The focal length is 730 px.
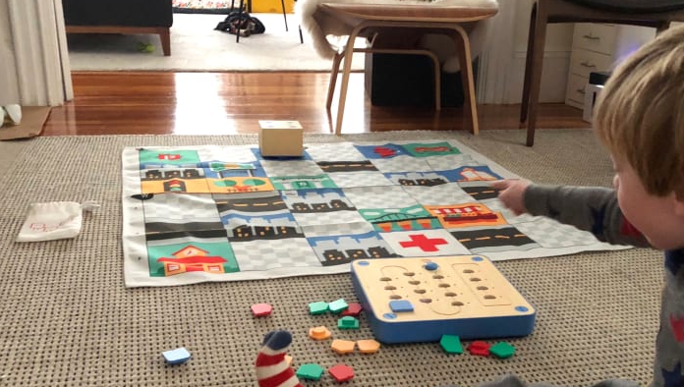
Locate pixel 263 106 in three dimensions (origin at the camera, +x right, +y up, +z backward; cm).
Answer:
(-28, 31, -269)

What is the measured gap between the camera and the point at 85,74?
321 cm

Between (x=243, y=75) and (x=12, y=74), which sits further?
(x=243, y=75)

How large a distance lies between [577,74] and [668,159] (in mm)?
2470

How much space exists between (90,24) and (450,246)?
272 cm

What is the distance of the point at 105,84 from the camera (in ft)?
9.85

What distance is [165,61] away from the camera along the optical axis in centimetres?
355

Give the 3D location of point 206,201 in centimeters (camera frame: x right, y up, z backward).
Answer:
(-30, -2, -163)

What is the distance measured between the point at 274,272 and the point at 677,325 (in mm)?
742

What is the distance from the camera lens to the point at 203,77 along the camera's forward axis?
3.24 metres

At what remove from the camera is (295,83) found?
3181 millimetres

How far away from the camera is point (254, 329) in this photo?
1096 millimetres

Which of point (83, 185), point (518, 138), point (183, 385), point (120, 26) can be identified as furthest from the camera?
point (120, 26)

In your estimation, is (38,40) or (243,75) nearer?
(38,40)

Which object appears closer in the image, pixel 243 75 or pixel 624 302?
pixel 624 302

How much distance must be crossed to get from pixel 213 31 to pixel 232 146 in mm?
2842

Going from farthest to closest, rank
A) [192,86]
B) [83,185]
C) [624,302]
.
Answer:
[192,86] → [83,185] → [624,302]

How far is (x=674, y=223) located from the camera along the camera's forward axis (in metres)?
0.63

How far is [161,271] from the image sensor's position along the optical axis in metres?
1.28

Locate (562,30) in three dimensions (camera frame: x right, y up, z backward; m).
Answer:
(0.91, 0.67, -2.98)

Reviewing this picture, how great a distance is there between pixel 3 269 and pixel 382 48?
5.45 ft

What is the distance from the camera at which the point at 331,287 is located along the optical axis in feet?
4.07

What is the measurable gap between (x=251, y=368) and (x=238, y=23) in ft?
12.3
